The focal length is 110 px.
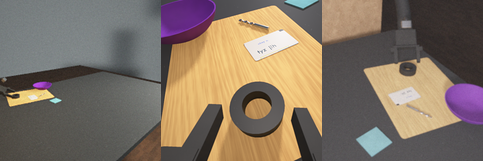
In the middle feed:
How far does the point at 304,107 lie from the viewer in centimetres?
12.4

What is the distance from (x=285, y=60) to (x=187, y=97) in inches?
5.98

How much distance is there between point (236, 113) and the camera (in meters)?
0.120

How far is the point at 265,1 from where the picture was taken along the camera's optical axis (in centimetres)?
31.5

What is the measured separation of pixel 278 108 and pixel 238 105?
43 mm

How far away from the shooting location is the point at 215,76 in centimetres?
18.3

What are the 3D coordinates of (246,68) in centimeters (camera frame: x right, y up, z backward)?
(0.9, 1.8, -17.9)

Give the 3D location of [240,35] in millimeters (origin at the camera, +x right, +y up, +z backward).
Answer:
(-2, 91, -236)

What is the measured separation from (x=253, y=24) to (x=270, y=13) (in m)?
0.062

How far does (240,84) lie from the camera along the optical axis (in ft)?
0.540

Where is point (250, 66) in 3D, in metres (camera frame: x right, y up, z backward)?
(0.014, 0.022, -0.181)

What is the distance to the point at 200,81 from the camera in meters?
0.183

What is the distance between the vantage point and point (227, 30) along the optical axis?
255 mm

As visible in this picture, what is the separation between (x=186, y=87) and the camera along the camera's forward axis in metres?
0.183

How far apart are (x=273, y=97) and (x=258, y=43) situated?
0.123m

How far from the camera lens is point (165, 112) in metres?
0.165
